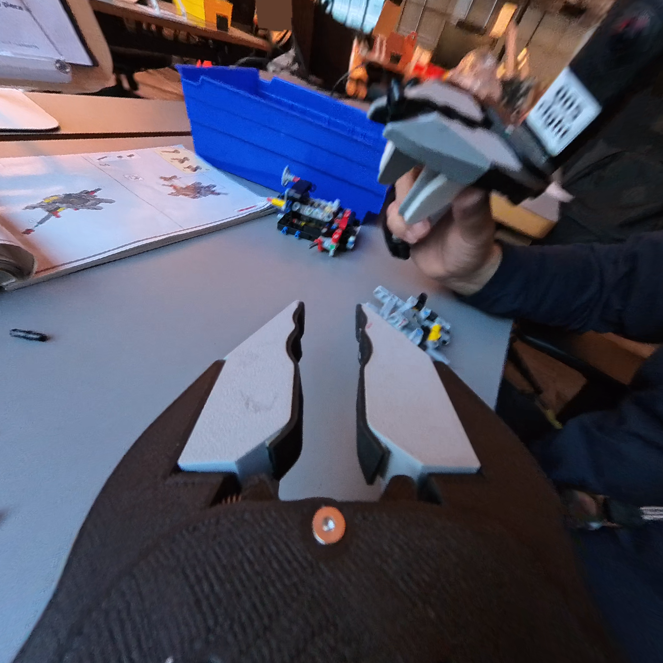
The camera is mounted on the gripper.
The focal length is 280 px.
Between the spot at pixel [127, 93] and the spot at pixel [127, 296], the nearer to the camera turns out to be the spot at pixel [127, 296].
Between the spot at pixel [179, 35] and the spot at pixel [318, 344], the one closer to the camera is the spot at pixel [318, 344].
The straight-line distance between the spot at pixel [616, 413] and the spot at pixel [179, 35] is two thousand two hundred sixty-four millimetres.
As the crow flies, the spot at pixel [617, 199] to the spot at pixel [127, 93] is two thousand seven hundred eighty-three millimetres.
